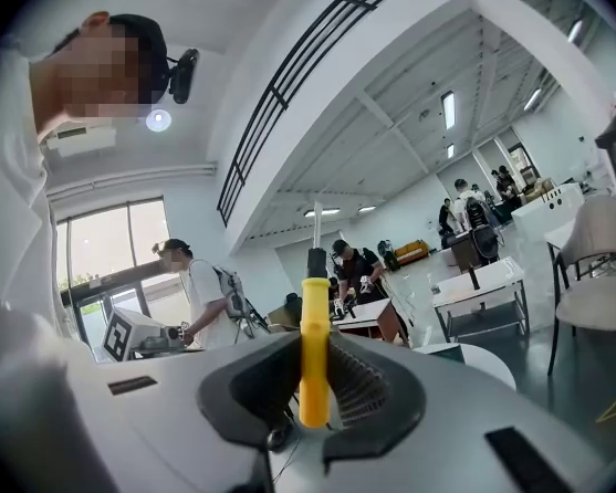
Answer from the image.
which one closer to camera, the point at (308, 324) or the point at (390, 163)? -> the point at (308, 324)
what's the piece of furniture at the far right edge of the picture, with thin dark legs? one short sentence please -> it's a chair with a light-coloured seat and back.
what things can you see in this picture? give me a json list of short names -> ["screwdriver", "gripper", "people", "tables", "chair", "backpacks", "caps", "windows", "ceiling lights", "railing"]
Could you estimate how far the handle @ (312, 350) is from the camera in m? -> about 0.09 m
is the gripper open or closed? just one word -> closed
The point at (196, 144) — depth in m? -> about 3.14 m
